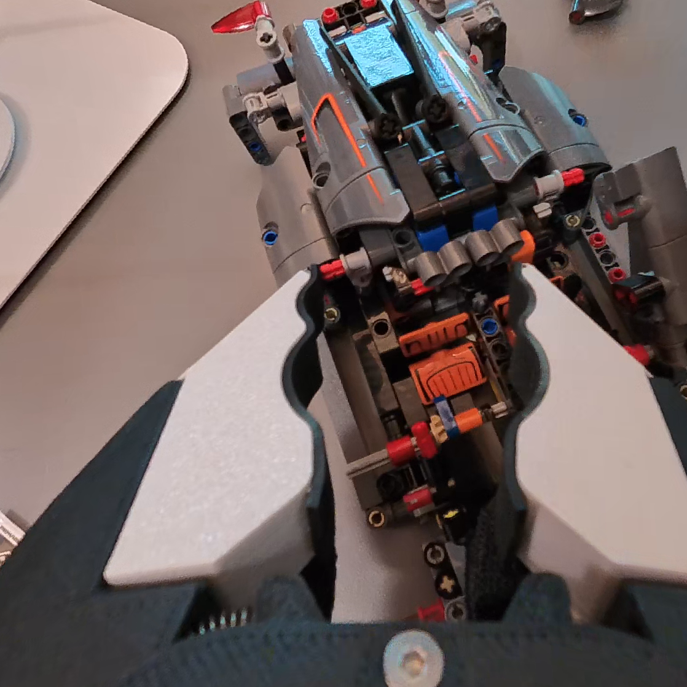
Query: Distance, the spot at (565, 128) to the spot at (672, 77)?
1. 6 cm 2. 10 cm
Result: 2
Query: Distance of the spot at (204, 448) from the lens?
1. 8 cm 2. 5 cm
Result: 1
Query: Please report the distance between the lens and the spot at (672, 77).
1. 32 cm 2. 20 cm
Result: 2
Query: How far away from the viewer does the spot at (228, 249) sit?
1. 38 cm 2. 22 cm 3. 64 cm
Result: 2
Query: How far is the spot at (565, 128) from me, looking through this camera?
1. 15 cm 2. 8 cm
Result: 1
Query: For this image, determine the depth of the spot at (9, 529).
1. 21 cm 2. 31 cm 3. 48 cm 4. 14 cm
Result: 1
Query: How long would a straight line from the spot at (522, 107) to the spot at (228, 249) be?
1. 19 cm 2. 13 cm
Result: 2
